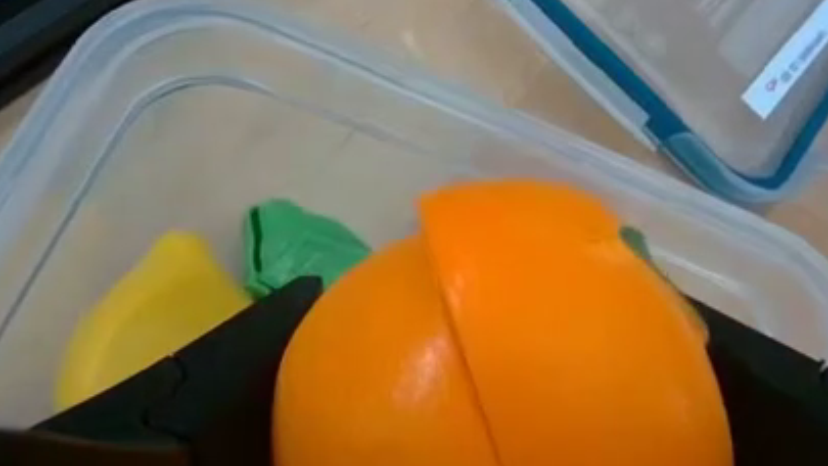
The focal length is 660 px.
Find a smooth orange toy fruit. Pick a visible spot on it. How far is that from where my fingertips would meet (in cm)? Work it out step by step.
Where the fingertips would meet: pixel (472, 304), depth: about 11.0 cm
Smooth orange toy fruit: pixel (501, 417), depth: about 6.1 cm
Ahead = object depth - fingertip depth = 6.1 - 11.0 = -4.9 cm
Right of the fingertips: about -0.2 cm
Down from the fingertips: about 0.2 cm
Distance = sqrt(ahead^2 + right^2 + down^2) = sqrt((-4.9)^2 + (-0.2)^2 + 0.2^2) = 4.9 cm
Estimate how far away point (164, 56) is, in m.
0.13
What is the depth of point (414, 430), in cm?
6.2
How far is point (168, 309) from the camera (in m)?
0.13
